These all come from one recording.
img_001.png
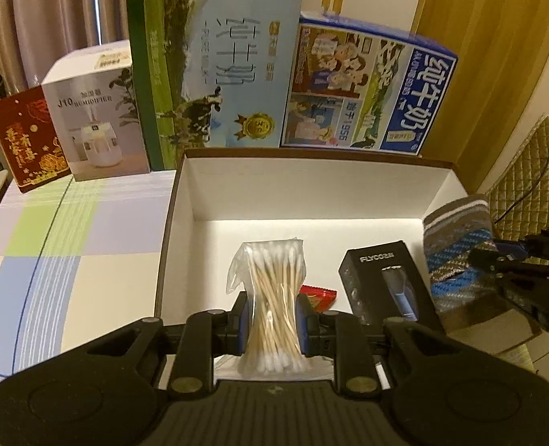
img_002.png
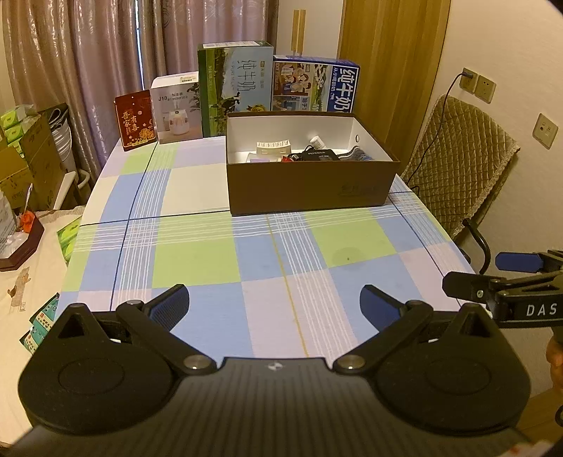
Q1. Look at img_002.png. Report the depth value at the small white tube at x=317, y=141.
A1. 67.2 cm

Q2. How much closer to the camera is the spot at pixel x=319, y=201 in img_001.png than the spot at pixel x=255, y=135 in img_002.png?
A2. 28.0 cm

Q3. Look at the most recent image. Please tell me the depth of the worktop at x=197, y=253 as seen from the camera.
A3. 44.5 cm

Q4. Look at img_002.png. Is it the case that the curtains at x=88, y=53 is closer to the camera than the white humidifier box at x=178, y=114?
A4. nope

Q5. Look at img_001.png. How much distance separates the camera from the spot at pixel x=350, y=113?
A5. 45.7 cm

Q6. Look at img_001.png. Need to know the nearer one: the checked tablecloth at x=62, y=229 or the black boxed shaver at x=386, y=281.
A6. the black boxed shaver

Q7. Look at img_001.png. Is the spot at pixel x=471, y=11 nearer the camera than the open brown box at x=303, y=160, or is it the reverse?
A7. the open brown box at x=303, y=160

